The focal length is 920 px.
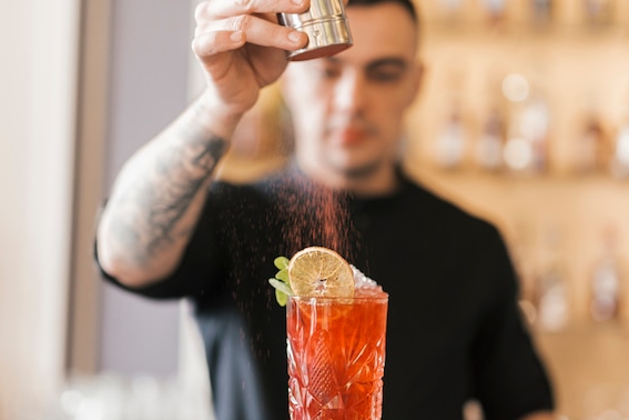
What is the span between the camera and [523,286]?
11.5ft

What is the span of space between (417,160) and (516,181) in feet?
1.33

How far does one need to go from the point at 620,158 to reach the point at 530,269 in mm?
551

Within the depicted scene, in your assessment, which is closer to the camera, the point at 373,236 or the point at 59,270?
the point at 373,236

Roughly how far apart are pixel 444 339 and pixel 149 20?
87.6 inches

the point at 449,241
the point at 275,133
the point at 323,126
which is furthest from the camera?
the point at 275,133

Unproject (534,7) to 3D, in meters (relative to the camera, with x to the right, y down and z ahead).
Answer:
(0.84, -0.78, 3.52)

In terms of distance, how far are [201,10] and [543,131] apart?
8.86ft

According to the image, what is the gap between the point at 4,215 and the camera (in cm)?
336

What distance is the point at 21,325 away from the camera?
335cm

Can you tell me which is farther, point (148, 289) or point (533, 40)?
point (533, 40)

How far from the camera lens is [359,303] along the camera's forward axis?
2.86 ft

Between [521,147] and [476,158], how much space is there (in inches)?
7.0

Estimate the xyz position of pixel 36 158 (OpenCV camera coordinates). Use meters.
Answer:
(-1.02, -0.19, 3.36)

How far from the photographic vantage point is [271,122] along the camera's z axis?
3.39m

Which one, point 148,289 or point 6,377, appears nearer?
point 148,289

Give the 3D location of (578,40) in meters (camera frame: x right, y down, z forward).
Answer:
(1.03, -0.66, 3.57)

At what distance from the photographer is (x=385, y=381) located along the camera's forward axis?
3.92 ft

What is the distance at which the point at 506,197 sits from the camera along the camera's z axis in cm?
359

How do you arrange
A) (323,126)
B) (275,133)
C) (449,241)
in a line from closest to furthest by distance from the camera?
(323,126) → (449,241) → (275,133)

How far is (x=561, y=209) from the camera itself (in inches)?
141

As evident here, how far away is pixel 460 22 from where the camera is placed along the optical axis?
3.56 meters

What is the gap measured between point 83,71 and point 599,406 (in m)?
2.31
